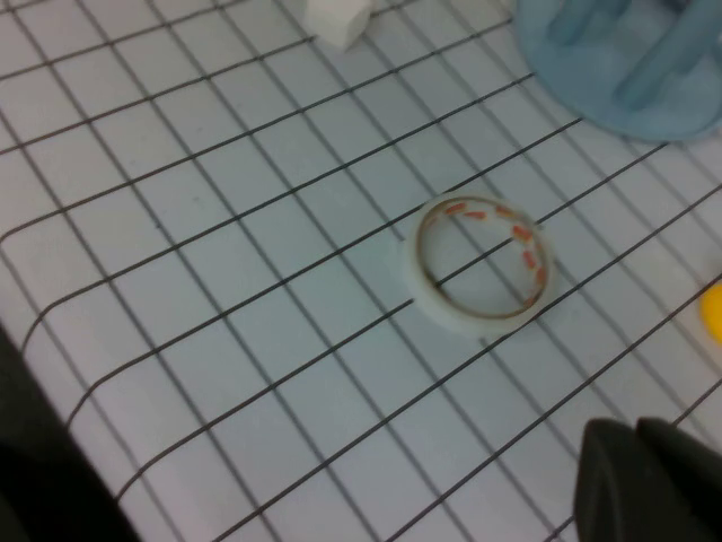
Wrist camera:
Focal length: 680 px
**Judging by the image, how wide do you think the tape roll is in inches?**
3.6

